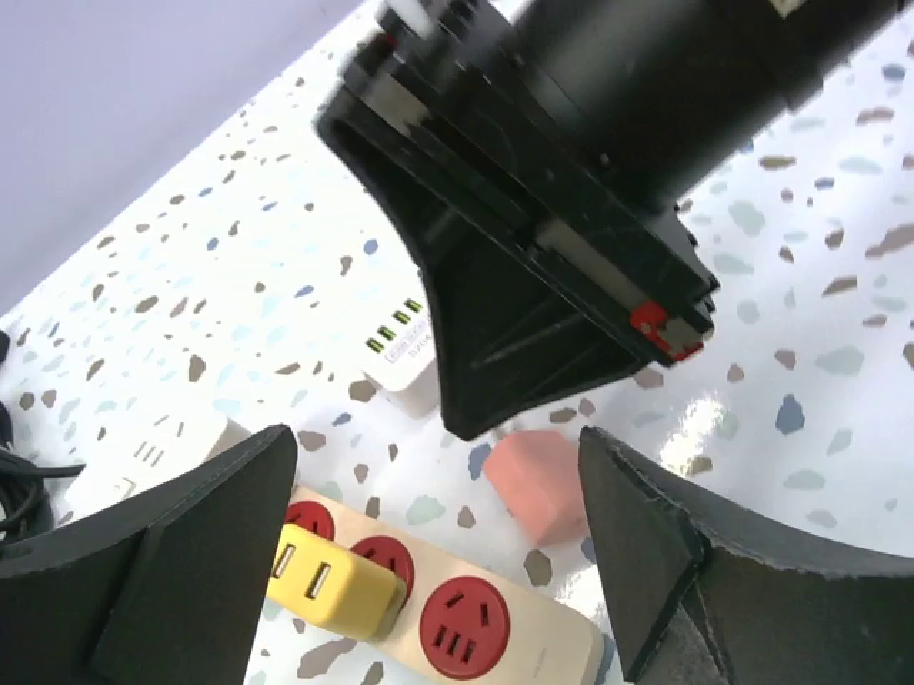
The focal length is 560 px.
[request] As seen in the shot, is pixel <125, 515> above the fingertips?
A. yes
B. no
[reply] B.
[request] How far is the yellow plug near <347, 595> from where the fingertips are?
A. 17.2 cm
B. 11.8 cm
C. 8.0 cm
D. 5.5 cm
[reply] C.
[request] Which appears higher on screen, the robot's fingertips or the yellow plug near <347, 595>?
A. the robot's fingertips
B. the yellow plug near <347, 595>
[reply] A.
